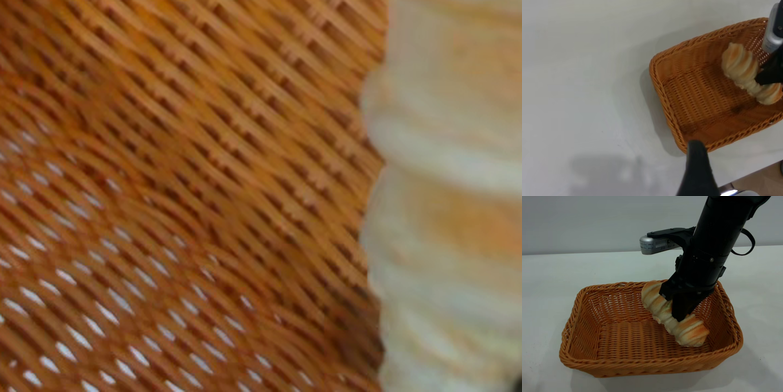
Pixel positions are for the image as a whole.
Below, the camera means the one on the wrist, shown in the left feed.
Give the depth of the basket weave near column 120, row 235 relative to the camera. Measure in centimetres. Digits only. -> 20.9
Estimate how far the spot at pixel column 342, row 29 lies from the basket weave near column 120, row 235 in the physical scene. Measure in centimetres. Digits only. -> 7.6
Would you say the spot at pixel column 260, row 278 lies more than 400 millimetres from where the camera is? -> no
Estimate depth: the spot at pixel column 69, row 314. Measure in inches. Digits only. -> 7.3
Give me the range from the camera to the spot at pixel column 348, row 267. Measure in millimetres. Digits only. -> 209
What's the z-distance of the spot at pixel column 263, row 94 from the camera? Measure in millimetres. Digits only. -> 210
